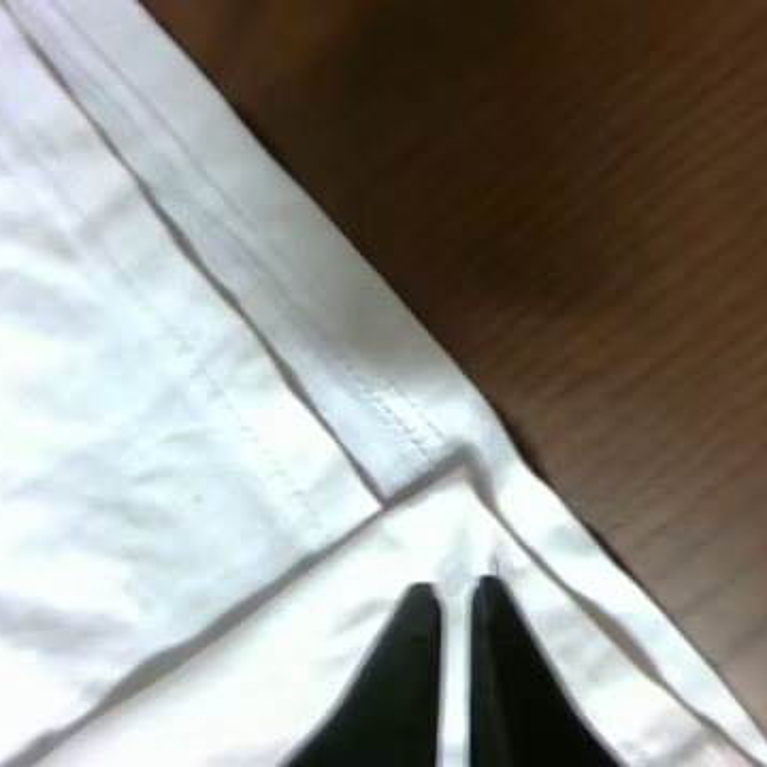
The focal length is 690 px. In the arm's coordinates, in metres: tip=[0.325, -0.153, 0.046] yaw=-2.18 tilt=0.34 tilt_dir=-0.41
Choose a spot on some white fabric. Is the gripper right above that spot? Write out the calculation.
White fabric: pixel (143, 437)
Spot straight below the gripper: (475, 516)
Offset right in the picture ~ -0.075 m
Offset up in the picture ~ 0.016 m
Picture right, in the arm's axes = (cos(yaw), sin(yaw)) = (cos(-2.18), sin(-2.18)) = (-0.572, -0.820)
Picture up, in the arm's axes = (-sin(yaw), cos(yaw)) = (0.820, -0.572)
Move = offset right * picture right + offset up * picture up = -0.075 * (-0.572, -0.820) + 0.016 * (0.820, -0.572) = (0.056, 0.052) m
Goal = tip + move = (0.325, -0.153) + (0.056, 0.052) = (0.381, -0.101) m
Length of the move = sqrt(0.056**2 + 0.052**2) = 0.076 m
Lined up (within 0.02 m)? 0.076 >= 0.02, so no
